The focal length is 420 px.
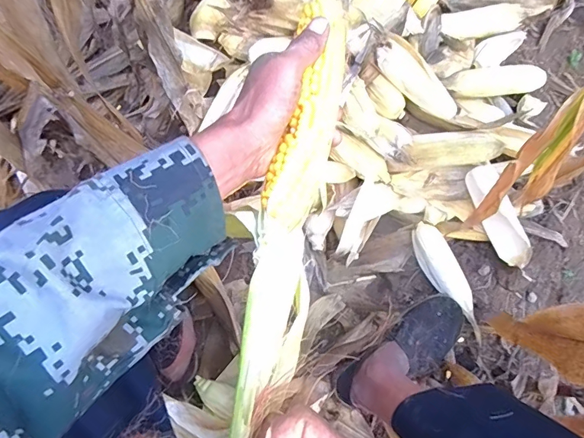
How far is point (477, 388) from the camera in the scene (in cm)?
59.3

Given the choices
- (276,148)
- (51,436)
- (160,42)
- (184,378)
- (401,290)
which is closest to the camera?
(51,436)

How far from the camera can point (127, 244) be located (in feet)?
0.93

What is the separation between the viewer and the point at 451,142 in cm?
83.5

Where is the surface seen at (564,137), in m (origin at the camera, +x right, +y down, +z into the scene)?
(0.383, -0.115, 0.595)

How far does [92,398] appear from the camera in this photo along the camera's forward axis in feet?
1.04

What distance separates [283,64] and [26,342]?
0.26 meters

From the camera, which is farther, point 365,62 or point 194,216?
point 365,62

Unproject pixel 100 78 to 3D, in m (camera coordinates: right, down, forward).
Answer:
(-0.436, -0.320, 0.960)

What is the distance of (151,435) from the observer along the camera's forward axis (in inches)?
14.39

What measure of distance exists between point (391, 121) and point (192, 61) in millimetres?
447

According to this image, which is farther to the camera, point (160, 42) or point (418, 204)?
point (418, 204)

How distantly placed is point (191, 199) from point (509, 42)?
1051 mm

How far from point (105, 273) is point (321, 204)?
58.7 cm

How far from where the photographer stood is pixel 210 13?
0.90m

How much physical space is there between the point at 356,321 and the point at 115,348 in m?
0.59

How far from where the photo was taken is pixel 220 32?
0.94 meters

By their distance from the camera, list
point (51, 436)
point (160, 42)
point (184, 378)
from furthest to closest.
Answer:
point (184, 378), point (160, 42), point (51, 436)

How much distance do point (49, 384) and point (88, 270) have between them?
2.75 inches

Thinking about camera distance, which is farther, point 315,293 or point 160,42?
point 315,293

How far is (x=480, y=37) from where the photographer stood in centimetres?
104.0

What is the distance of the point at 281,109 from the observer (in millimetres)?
333

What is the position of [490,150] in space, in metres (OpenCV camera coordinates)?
(0.390, -0.135, 0.832)
